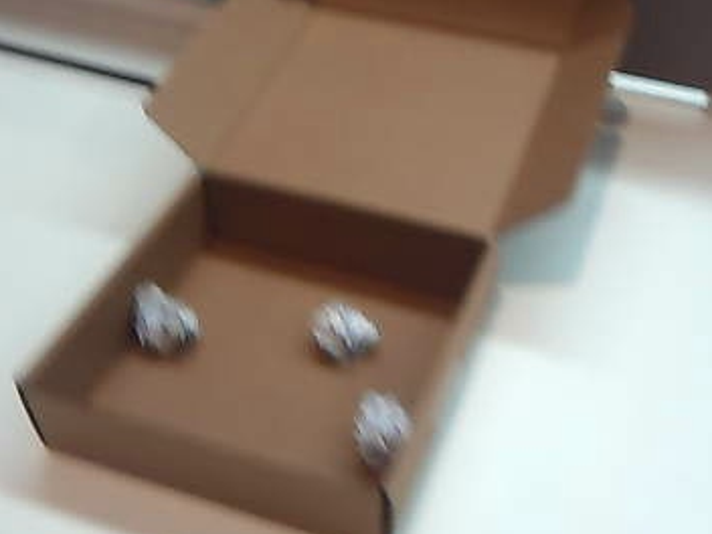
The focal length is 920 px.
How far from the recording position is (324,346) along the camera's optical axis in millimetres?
551

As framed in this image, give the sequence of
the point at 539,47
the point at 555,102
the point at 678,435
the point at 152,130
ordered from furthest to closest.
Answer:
the point at 152,130, the point at 539,47, the point at 555,102, the point at 678,435

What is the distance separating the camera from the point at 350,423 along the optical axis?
1.726 ft

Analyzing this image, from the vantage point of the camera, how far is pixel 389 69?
0.65 metres

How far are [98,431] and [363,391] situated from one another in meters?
0.15

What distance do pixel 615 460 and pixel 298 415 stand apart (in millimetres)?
180

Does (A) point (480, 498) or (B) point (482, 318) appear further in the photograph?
(B) point (482, 318)

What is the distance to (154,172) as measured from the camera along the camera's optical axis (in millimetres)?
691

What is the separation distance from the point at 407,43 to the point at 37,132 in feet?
0.98

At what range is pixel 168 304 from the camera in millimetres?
562

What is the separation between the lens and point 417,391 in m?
0.54

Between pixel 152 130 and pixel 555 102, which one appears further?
pixel 152 130

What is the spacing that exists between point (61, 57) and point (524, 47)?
0.41 meters

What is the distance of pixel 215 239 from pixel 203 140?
0.229 ft

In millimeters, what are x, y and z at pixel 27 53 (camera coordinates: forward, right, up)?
(811, -283, 185)

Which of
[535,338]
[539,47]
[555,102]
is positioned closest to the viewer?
[535,338]

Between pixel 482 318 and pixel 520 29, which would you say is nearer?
pixel 482 318

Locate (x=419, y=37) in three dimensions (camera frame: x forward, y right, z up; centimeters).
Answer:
(66.4, 4.6, 16.8)

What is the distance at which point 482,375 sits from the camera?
549 mm

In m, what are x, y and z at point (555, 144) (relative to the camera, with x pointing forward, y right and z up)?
(0.563, 0.124, 0.076)

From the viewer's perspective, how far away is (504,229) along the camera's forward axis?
0.54 meters

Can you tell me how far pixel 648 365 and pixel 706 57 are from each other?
272 mm

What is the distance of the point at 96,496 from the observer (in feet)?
1.66
